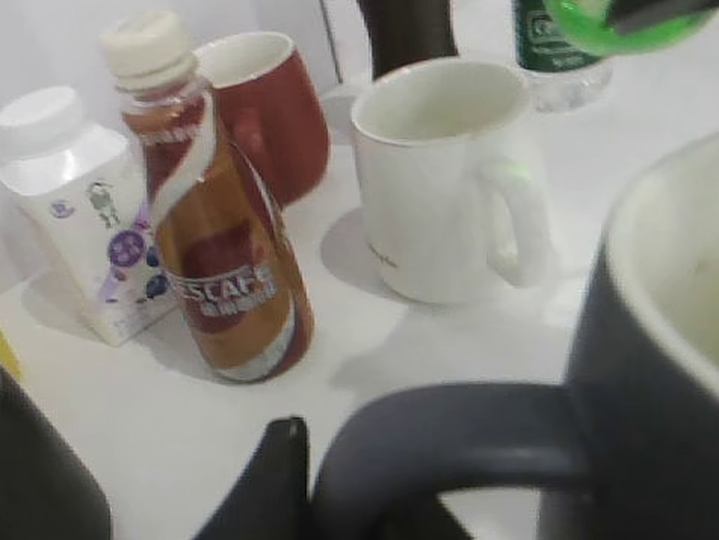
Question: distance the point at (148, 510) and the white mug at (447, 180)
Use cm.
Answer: Somewhere around 18.4 centimetres.

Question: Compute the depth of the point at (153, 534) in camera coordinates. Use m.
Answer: Depth: 0.287 metres.

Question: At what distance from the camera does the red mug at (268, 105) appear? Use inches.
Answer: The camera is 16.9 inches from the red mug at (268, 105).

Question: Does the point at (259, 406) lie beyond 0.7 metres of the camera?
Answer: nope

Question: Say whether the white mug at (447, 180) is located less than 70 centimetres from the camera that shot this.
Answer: yep

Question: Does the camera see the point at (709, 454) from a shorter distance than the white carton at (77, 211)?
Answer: yep

